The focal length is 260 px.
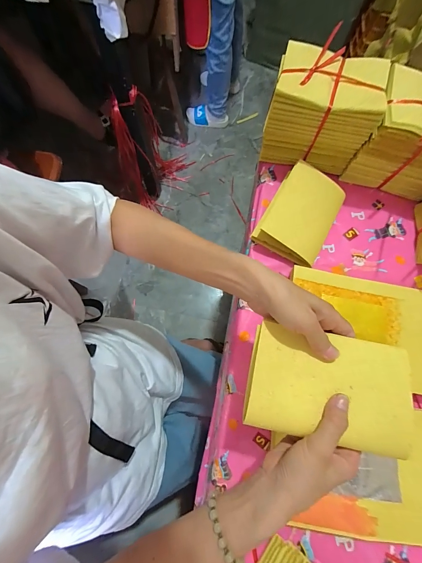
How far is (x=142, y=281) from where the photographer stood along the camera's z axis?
48.14 inches

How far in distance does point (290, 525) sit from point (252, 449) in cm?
9.9

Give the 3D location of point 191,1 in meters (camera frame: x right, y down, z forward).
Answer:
(-0.074, -1.041, 0.968)

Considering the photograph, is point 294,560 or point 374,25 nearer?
point 294,560

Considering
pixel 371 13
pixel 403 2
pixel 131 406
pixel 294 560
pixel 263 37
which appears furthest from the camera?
pixel 263 37

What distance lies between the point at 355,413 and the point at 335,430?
0.04 meters

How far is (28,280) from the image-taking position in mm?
261

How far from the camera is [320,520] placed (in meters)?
0.34

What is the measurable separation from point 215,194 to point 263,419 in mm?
1222

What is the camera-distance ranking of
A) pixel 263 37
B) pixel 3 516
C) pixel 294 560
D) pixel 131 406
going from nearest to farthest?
1. pixel 3 516
2. pixel 294 560
3. pixel 131 406
4. pixel 263 37

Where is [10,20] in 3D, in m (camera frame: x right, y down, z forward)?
(-0.786, -1.021, 1.020)

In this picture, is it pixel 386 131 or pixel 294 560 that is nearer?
pixel 294 560

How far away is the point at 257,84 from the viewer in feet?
4.88

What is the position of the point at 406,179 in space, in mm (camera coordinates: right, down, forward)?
(344, -178, 457)

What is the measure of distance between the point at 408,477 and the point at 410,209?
436 mm

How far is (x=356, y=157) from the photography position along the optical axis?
0.44m

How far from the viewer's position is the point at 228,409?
1.263ft

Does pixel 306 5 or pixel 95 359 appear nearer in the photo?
pixel 95 359

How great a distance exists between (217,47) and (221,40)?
1.53 inches

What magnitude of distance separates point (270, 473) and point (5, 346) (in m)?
0.27

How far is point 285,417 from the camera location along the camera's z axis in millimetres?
266

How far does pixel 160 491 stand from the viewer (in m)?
0.51

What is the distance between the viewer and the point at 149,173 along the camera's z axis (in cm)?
113.3
